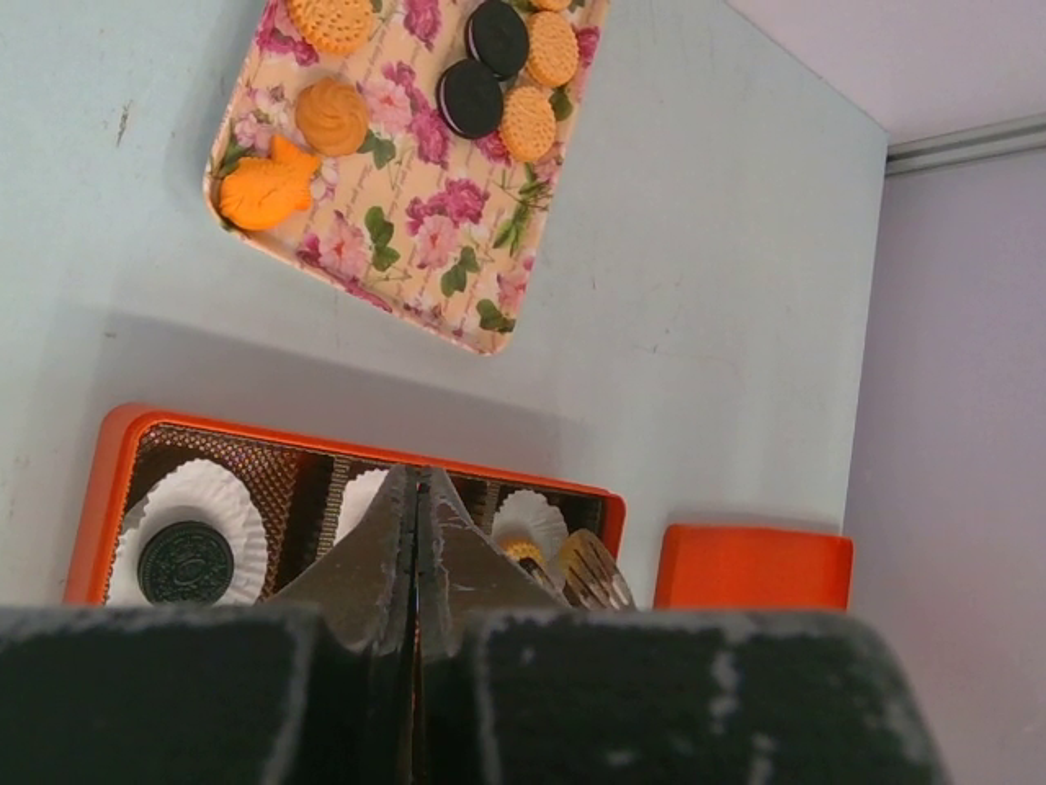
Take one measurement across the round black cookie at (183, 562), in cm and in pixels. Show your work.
Actual span ≈ 4.5 cm
Endpoints: (139, 562), (232, 562)
Apparent span = 232 - 139 = 93 px
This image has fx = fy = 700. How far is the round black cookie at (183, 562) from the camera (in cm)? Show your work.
Depth = focal length · actual span / apparent span = 700 · 4.5 / 93 = 33.9 cm
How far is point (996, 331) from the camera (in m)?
0.730
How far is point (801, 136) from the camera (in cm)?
67.5
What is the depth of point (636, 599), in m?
0.572
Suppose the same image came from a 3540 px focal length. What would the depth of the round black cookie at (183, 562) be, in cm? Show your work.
Depth = focal length · actual span / apparent span = 3540 · 4.5 / 93 = 171.3 cm
